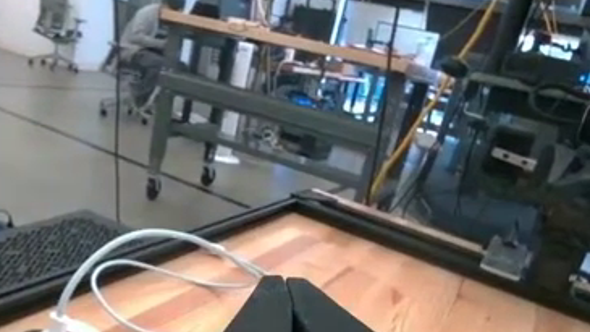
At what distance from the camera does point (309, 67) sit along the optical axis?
8.346ft

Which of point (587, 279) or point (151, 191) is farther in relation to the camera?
point (151, 191)

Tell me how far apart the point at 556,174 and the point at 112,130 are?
11.915 feet

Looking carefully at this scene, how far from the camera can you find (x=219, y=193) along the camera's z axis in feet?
10.277

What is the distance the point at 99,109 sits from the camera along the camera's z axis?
4.235 meters

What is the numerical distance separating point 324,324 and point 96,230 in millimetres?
915

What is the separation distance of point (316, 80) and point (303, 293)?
2499 millimetres

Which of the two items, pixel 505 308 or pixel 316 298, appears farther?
pixel 505 308

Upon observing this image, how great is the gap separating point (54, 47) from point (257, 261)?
15.584 feet

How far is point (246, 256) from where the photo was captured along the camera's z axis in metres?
0.595

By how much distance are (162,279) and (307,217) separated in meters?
0.312

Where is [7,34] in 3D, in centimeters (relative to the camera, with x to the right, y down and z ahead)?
(-264.5, -120.8, 466.0)

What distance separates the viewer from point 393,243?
2.402 feet

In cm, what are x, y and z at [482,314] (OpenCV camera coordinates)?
(20.1, 16.1, 57.4)

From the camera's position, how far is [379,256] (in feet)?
2.238

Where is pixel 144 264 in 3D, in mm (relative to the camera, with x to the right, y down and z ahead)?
(-150, 98, 504)

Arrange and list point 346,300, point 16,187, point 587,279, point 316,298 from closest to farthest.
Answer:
point 316,298 → point 346,300 → point 587,279 → point 16,187

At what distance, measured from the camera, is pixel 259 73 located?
8.513ft

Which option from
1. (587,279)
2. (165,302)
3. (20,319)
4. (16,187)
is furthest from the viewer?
(16,187)

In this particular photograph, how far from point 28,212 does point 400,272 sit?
2157 millimetres

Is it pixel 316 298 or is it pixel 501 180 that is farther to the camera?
pixel 501 180

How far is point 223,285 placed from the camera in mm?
507

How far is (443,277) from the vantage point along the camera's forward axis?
655 millimetres
